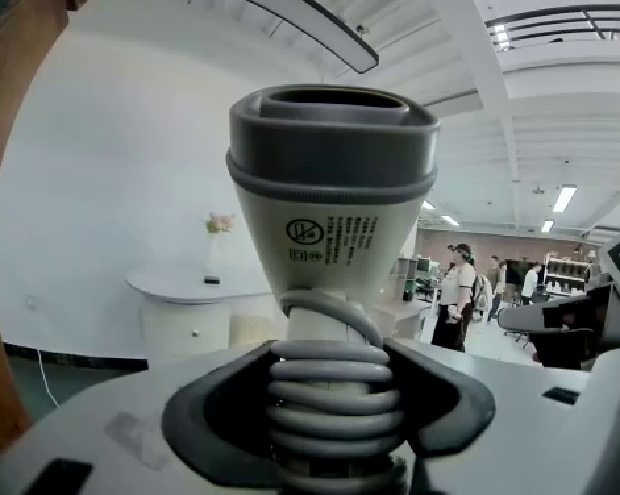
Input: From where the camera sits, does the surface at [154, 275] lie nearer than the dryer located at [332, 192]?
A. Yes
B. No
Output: B.
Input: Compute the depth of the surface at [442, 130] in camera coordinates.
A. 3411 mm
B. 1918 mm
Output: B.
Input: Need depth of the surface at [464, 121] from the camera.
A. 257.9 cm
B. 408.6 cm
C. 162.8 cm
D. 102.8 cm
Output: C.
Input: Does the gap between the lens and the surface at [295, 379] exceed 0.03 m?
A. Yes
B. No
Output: A.
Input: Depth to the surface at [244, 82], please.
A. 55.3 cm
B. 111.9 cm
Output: B.
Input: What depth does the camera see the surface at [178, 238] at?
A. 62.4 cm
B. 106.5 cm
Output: B.
